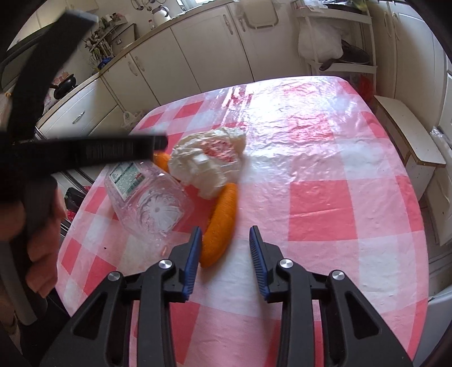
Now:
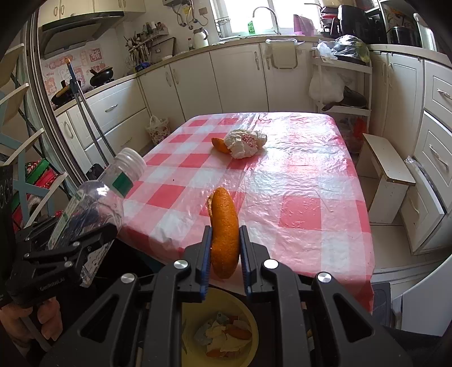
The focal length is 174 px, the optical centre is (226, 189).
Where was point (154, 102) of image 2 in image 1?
[124, 97]
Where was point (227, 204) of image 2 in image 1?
moved
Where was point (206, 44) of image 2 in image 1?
[167, 20]
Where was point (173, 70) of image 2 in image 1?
[135, 58]
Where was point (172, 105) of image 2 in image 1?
[143, 95]
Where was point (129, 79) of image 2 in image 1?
[92, 81]
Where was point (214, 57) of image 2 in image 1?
[177, 32]
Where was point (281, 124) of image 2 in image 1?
[269, 100]
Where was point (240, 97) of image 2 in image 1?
[217, 70]
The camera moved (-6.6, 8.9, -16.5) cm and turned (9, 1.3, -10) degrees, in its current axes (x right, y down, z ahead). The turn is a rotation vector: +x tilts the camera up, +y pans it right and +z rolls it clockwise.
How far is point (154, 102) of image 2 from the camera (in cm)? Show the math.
In image 1: (124, 97)
Lens distortion: too large to triangulate
Depth by eye: about 135.8 cm
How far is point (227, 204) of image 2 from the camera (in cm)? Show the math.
In image 1: it moved, so can't triangulate
Depth by eye: about 12.6 cm
